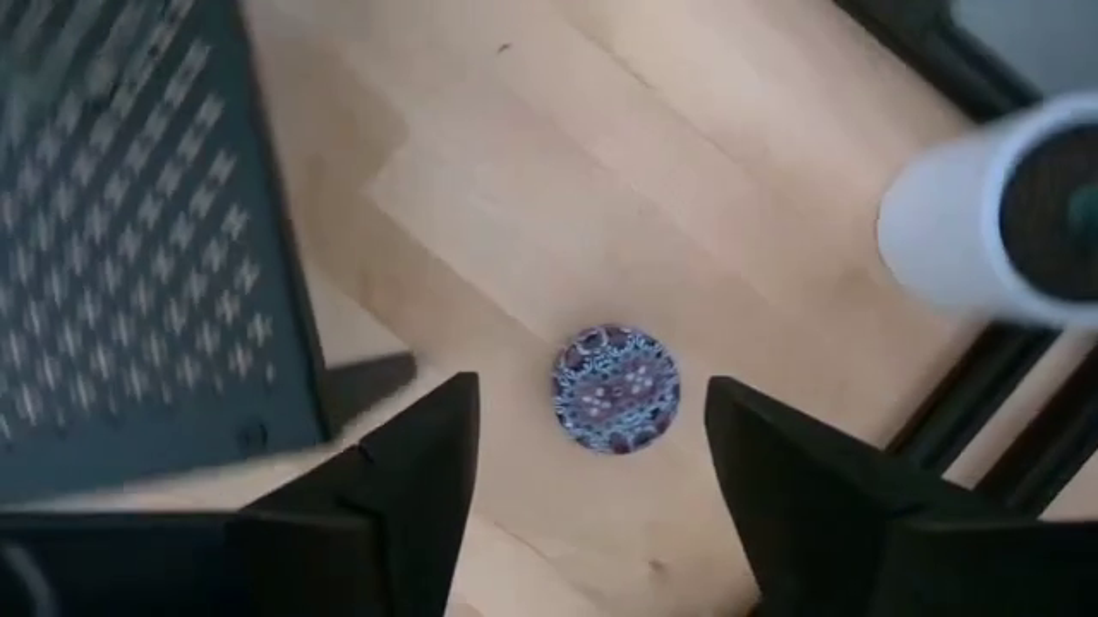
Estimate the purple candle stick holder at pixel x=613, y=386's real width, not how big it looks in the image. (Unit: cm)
6.0 centimetres
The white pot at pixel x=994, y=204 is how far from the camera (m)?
0.233 metres
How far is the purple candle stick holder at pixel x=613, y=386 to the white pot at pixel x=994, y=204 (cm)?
18.0 centimetres
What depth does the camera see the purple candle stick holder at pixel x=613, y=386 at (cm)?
26.2 centimetres
